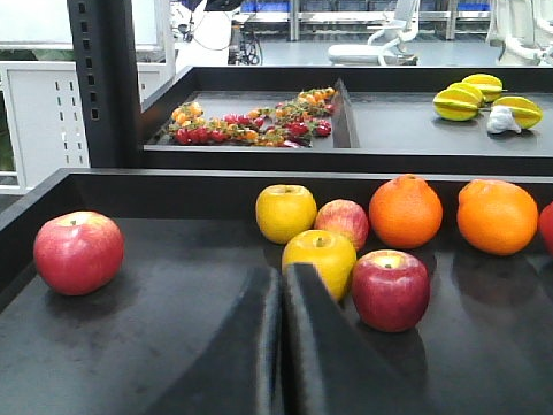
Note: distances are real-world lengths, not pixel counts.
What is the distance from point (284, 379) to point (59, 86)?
1.543 metres

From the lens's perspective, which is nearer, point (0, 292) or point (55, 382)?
point (55, 382)

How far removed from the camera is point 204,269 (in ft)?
2.342

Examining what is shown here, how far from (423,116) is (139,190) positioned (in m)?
0.772

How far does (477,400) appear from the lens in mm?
507

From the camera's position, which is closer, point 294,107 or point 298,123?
point 298,123

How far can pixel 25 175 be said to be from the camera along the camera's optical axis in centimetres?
161.8

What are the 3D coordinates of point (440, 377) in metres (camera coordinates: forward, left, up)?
(0.533, -0.147, -0.153)

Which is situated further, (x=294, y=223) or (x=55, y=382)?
(x=294, y=223)

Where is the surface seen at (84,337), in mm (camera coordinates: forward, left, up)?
(593, 194, -130)

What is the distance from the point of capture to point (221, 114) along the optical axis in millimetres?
1350

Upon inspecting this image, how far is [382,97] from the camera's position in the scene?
1.518 m

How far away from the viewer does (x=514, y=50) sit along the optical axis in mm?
2802

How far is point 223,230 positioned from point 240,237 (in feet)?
0.109

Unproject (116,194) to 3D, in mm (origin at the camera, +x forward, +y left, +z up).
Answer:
(837, 234, 18)

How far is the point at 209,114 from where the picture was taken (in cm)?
135.1

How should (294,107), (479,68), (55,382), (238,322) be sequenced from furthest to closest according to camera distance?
(479,68), (294,107), (55,382), (238,322)

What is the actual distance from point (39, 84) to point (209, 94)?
443 mm

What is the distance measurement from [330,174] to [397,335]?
28.9 cm

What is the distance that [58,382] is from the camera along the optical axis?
53.4 cm

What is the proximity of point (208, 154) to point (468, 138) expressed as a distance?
22.81 inches

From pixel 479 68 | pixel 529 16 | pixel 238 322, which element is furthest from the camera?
pixel 529 16

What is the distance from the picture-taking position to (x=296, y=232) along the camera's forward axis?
0.746m
